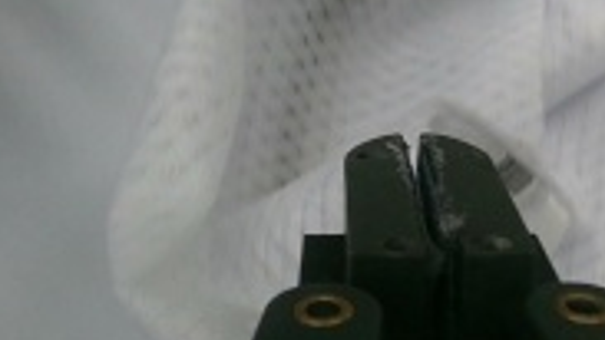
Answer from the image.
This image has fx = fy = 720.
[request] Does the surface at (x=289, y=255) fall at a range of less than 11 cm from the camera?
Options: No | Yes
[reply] No
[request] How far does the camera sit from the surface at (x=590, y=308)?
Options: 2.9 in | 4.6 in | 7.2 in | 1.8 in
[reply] 2.9 in
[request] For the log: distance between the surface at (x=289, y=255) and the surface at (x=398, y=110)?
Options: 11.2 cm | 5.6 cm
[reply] 5.6 cm
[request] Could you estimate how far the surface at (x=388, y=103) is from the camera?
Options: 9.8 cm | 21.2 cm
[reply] 21.2 cm
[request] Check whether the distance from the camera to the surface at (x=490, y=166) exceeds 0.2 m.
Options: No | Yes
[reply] No
